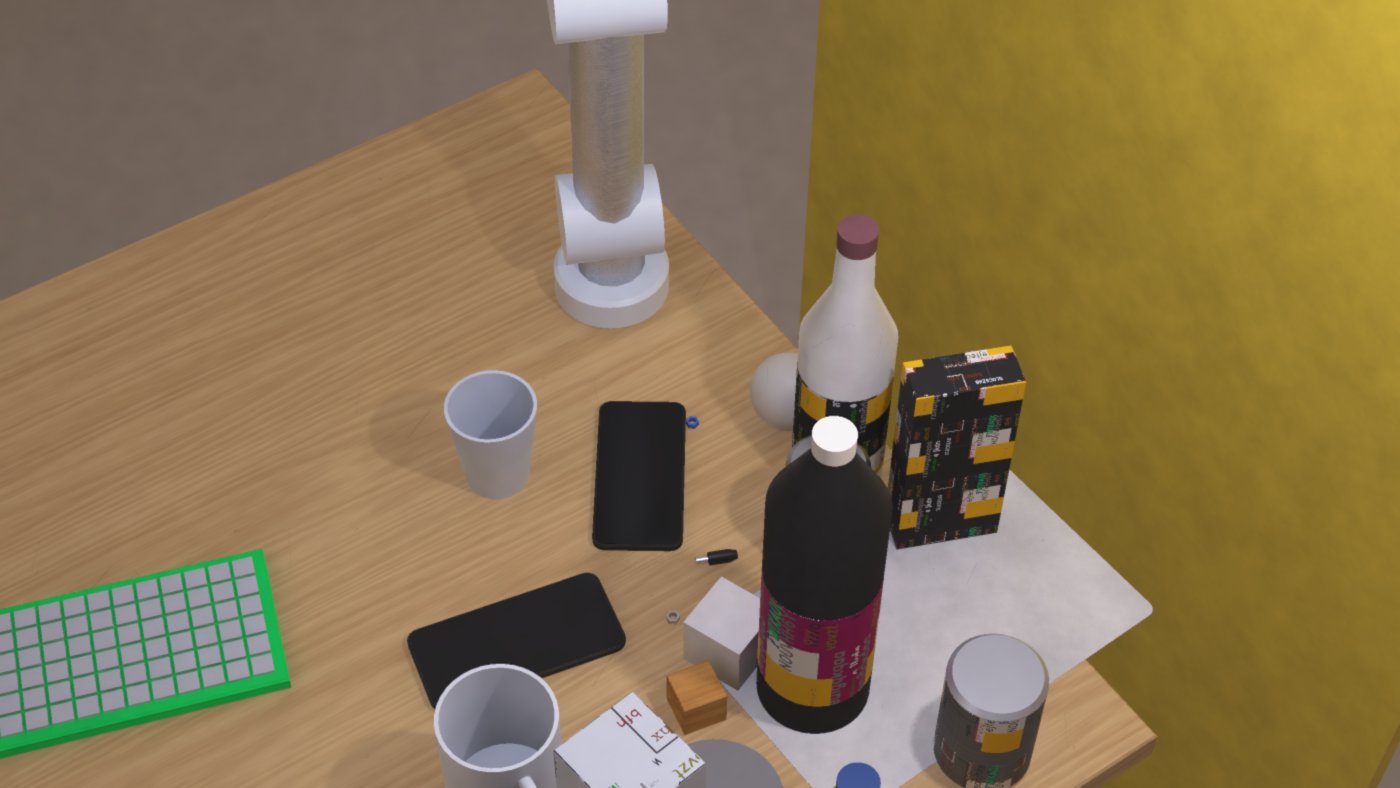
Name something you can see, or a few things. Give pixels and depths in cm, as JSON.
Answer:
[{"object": "phone", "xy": [521, 634], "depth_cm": 166.4}, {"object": "plug", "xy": [718, 557], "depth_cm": 171.0}]

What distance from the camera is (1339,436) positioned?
1863 millimetres

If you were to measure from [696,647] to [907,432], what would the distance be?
0.231 meters

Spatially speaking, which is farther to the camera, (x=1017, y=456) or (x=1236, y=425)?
(x=1017, y=456)

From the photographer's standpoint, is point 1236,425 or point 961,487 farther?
point 1236,425

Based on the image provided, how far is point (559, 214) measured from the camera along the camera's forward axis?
184.4 cm

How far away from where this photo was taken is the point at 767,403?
1.766 meters

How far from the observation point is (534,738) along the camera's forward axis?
159.1 centimetres

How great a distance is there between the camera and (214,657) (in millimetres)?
1639

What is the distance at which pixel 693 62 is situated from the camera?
11.136 ft

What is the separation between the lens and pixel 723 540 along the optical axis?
1734 millimetres

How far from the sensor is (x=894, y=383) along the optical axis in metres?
2.555

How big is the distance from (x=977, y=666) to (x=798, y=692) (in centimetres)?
13.8

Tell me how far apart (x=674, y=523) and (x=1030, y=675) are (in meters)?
0.347

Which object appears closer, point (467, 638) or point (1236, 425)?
point (467, 638)

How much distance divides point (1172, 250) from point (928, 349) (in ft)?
1.723

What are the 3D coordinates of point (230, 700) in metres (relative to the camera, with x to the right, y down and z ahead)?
(-0.360, 0.235, 1.629)

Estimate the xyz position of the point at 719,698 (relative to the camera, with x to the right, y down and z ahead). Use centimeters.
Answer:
(1.5, 22.9, 159.7)
